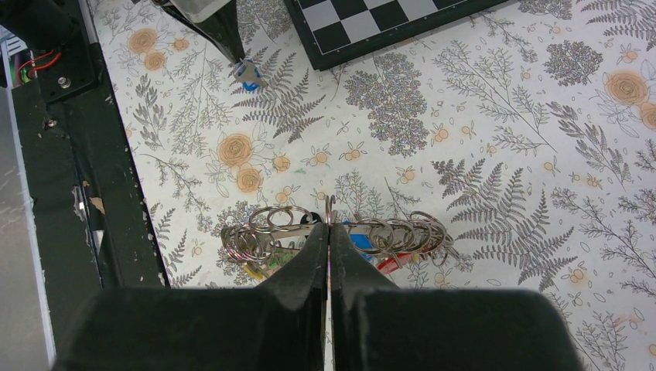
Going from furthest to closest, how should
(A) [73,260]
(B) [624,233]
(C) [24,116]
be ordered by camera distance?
(C) [24,116] > (A) [73,260] > (B) [624,233]

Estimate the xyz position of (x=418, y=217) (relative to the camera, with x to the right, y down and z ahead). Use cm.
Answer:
(8.7, 2.8, 33.3)

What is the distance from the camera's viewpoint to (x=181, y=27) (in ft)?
1.432

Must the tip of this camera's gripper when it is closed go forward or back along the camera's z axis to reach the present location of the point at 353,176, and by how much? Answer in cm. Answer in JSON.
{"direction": "forward", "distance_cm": 20.3}

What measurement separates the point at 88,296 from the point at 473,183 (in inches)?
16.12

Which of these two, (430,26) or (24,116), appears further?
(24,116)

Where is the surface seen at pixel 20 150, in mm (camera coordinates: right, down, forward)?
(-378, -47, 402)

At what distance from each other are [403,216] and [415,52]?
19.8 centimetres

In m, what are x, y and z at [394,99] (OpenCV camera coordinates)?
(0.071, -0.101, 0.375)

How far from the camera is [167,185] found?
37.1 centimetres

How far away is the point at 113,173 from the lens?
38.2cm

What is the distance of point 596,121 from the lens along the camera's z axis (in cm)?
34.4

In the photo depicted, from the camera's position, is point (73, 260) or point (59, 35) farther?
point (59, 35)

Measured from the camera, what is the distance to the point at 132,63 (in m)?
0.427

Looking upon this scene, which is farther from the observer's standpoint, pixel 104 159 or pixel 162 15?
pixel 162 15

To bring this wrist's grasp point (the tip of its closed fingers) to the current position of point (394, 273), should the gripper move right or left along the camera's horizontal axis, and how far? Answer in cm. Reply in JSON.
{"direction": "right", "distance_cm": 6.1}

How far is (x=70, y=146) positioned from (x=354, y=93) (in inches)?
13.53

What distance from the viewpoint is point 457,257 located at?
0.319 meters

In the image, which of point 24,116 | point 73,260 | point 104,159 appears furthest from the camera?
point 24,116

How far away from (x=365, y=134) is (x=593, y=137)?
0.767ft

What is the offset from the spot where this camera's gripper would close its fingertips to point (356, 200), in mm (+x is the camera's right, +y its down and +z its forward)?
(27, -7, 196)

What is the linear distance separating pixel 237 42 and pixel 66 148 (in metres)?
0.260

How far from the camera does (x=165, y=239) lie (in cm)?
35.3

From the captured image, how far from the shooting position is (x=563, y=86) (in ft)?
1.180

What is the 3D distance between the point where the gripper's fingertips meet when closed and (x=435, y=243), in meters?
0.200

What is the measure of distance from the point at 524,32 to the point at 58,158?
0.565 metres

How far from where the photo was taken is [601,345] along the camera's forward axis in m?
0.286
